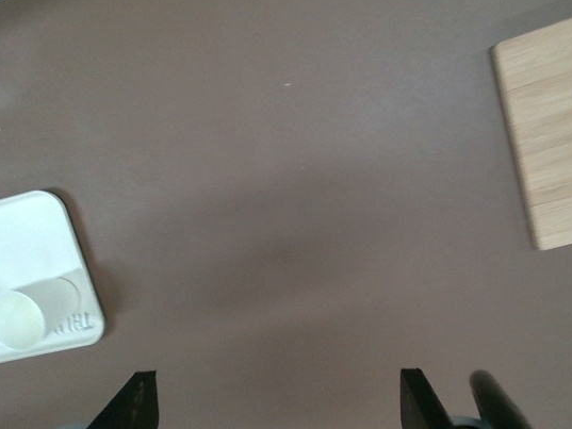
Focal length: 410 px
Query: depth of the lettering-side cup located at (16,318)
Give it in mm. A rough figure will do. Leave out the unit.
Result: 506
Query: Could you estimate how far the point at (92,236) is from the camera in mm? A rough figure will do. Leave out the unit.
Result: 560
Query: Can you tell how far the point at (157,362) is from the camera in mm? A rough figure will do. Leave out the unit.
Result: 577
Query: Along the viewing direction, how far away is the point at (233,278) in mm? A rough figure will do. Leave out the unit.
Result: 538
